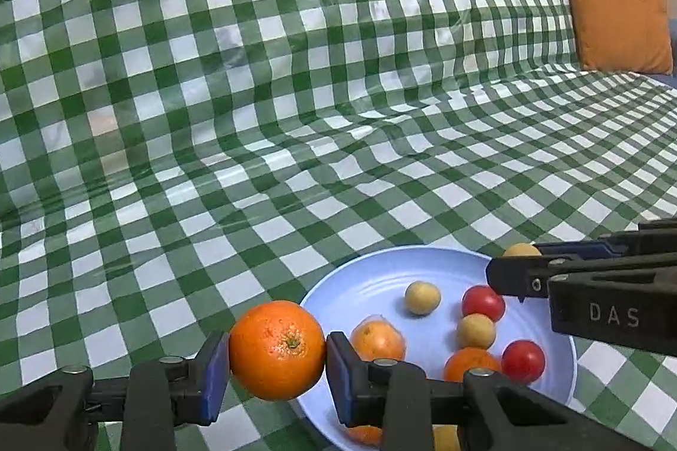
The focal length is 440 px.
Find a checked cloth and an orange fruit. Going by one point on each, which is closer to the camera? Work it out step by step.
Checked cloth: at (112, 110), depth ≈ 50.0 cm
Orange fruit: at (277, 343), depth ≈ 14.6 cm
Compare the depths: 14.6 < 50.0
Closer: orange fruit
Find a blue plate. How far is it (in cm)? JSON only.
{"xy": [366, 287], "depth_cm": 34.1}
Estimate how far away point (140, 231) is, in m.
0.448
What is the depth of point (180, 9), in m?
0.494
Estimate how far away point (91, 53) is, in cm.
45.9
